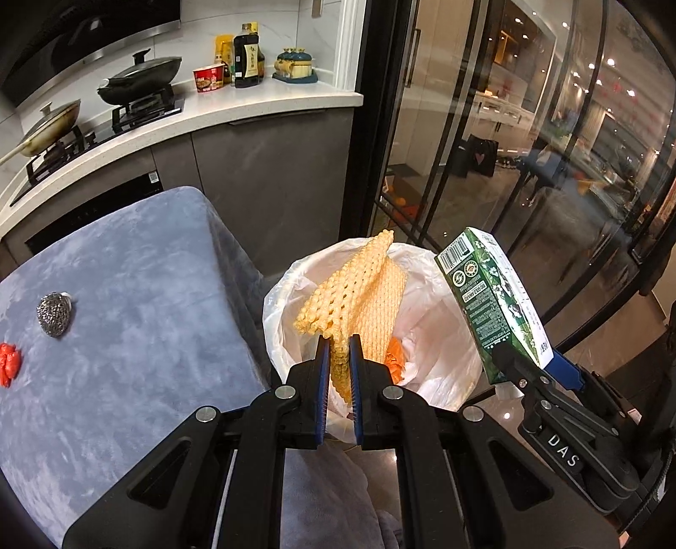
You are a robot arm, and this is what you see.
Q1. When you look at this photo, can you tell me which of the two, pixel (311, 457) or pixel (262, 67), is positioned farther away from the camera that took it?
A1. pixel (262, 67)

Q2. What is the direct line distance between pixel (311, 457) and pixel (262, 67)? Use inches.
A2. 45.5 inches

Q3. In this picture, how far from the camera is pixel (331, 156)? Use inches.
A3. 32.4 inches

